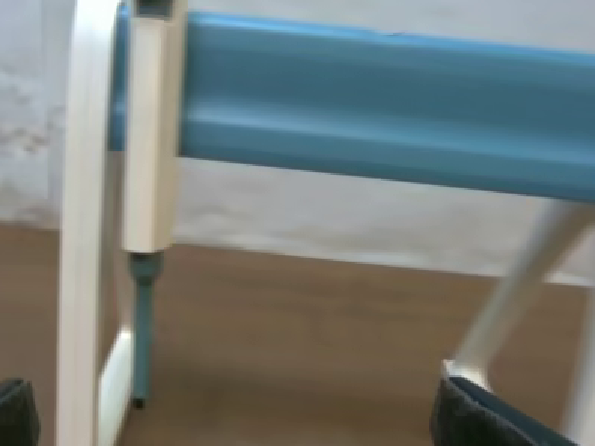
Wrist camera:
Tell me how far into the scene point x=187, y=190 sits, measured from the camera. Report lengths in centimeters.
56.8 cm
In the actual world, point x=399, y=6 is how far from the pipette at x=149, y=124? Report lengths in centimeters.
38.6 cm
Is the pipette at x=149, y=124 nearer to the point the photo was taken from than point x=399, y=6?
Yes
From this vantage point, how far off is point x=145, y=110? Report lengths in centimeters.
22.4 cm
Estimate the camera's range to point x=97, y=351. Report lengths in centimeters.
27.4 cm
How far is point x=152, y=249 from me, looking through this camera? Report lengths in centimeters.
22.1 cm
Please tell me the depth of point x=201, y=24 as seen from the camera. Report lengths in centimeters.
24.6 cm
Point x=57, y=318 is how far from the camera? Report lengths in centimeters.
42.5 cm
